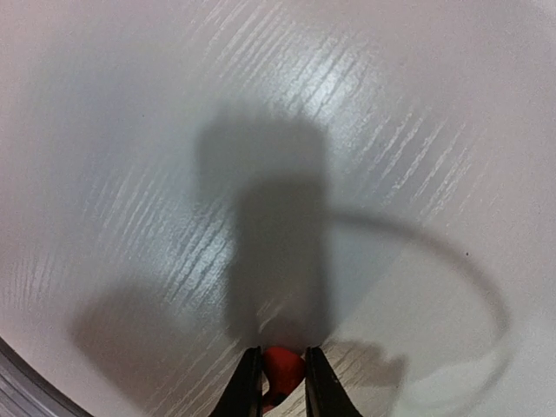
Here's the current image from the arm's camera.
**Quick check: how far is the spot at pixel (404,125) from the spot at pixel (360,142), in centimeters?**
1.4 cm

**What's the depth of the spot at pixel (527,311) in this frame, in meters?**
0.091 m

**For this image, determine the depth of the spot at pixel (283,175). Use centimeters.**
8.2 cm

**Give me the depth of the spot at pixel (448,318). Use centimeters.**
9.2 cm

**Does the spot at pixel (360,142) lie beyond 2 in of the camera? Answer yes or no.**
yes

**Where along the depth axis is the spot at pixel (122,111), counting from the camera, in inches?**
3.1 in

